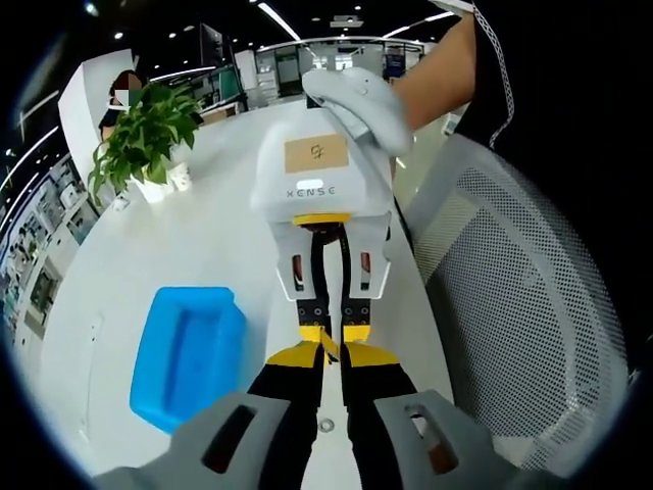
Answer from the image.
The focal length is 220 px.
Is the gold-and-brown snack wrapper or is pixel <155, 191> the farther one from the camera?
This image doesn't seem to have a gold-and-brown snack wrapper in it.
Quick one: pixel <337, 155> or pixel <225, 124>, which is farther out from the camera?
Pixel <225, 124> lies farther out.
Where in the image can you see a blue container?
<189, 352>
What's the camera's distance to pixel <310, 299>?
About 151 mm.
